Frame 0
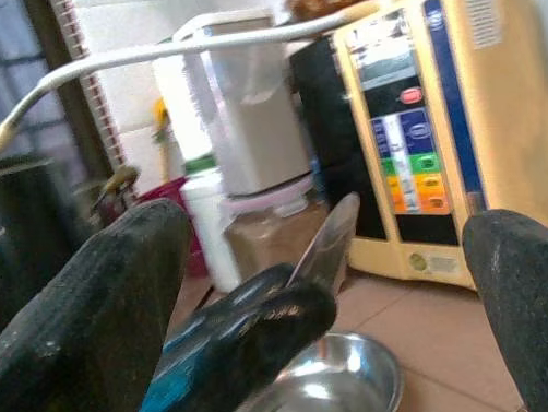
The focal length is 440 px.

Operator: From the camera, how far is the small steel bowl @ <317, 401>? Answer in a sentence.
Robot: The distance from the camera to the small steel bowl @ <317, 401> is 353 millimeters.
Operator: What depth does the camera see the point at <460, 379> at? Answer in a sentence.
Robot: Judging by eye, the point at <460, 379> is 322 millimeters from the camera.
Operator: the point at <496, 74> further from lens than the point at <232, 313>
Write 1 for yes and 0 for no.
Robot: 1
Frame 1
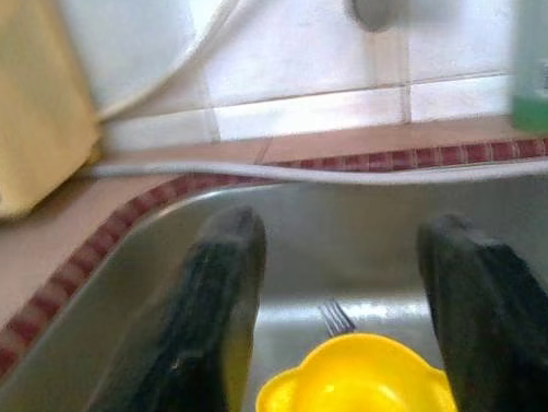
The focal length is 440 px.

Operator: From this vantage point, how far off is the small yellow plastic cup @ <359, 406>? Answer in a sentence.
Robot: The small yellow plastic cup @ <359, 406> has a depth from the camera of 292 millimeters.
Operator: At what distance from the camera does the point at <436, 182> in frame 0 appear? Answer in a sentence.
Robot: In camera coordinates, the point at <436, 182> in frame 0 has a depth of 378 millimeters.
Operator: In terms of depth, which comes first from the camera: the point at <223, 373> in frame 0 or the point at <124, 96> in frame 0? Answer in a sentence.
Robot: Comparing the point at <223, 373> in frame 0 and the point at <124, 96> in frame 0, the smaller distance from the camera belongs to the point at <223, 373> in frame 0.
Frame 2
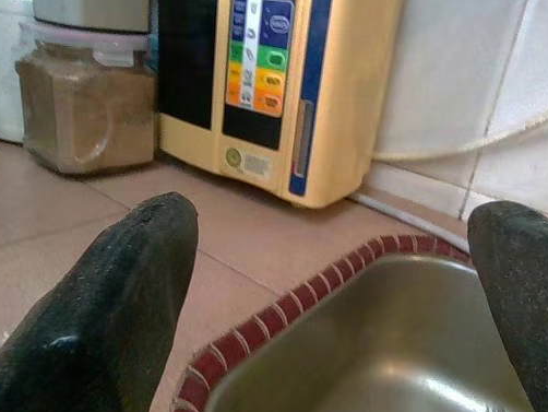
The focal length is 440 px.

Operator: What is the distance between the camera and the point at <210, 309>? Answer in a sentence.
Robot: From the viewpoint of this photo, the point at <210, 309> is 288 millimeters away.
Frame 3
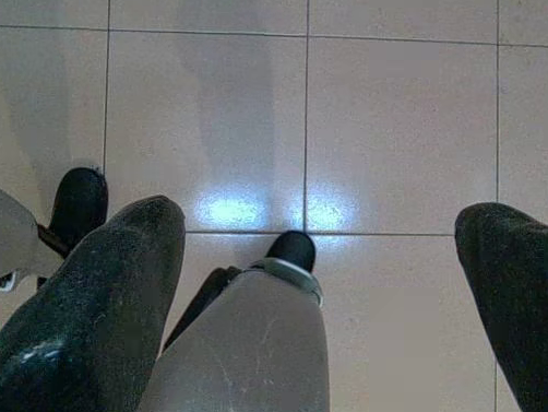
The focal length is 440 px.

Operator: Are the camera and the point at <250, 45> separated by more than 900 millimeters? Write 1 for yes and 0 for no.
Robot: 0
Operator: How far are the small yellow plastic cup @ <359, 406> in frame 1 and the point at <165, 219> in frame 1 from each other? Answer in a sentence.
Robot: The small yellow plastic cup @ <359, 406> in frame 1 and the point at <165, 219> in frame 1 are 202 millimeters apart.
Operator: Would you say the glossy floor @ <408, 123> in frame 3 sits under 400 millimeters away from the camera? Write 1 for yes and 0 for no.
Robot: 0
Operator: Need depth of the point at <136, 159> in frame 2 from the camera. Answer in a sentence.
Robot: The point at <136, 159> in frame 2 lies at roughly 475 millimeters from the camera.
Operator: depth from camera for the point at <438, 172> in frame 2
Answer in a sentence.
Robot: Seen from the camera, the point at <438, 172> in frame 2 lies at a depth of 480 millimeters.
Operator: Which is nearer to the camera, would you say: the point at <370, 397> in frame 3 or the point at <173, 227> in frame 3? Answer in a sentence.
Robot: Of the point at <370, 397> in frame 3 and the point at <173, 227> in frame 3, the lower depth value goes to the point at <173, 227> in frame 3.
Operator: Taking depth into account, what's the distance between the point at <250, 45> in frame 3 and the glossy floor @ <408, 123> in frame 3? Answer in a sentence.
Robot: The segment joining the point at <250, 45> in frame 3 and the glossy floor @ <408, 123> in frame 3 has a length of 258 millimeters.
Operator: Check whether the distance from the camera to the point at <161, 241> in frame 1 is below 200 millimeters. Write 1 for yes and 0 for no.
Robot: 0
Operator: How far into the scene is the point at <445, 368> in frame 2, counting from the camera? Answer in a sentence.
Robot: Relative to the camera, the point at <445, 368> in frame 2 sits at a depth of 428 millimeters.
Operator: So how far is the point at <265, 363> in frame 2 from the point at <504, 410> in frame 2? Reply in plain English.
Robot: Straight-line distance, the point at <265, 363> in frame 2 to the point at <504, 410> in frame 2: 269 millimeters.
